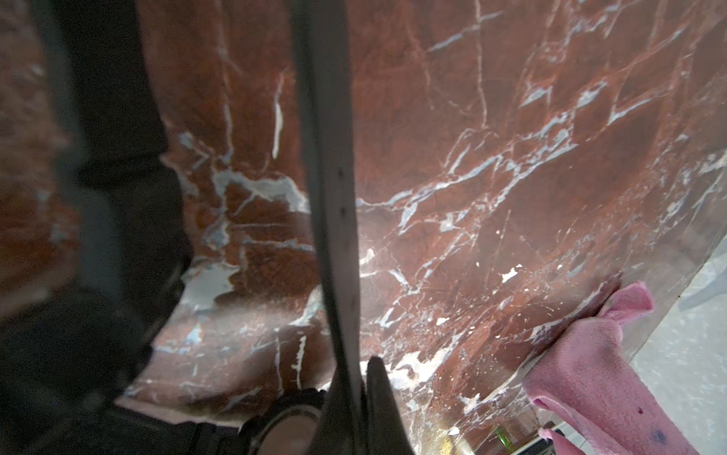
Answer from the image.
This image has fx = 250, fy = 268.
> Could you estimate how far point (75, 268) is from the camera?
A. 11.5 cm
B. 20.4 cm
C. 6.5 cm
C
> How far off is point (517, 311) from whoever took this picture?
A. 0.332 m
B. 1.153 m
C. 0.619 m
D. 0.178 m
D
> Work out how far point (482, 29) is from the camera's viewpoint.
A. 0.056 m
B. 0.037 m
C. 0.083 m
C
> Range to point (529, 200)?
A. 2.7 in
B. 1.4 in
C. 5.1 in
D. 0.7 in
C
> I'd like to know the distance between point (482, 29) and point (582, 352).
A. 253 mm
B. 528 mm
A
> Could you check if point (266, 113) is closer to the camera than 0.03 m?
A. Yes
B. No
B
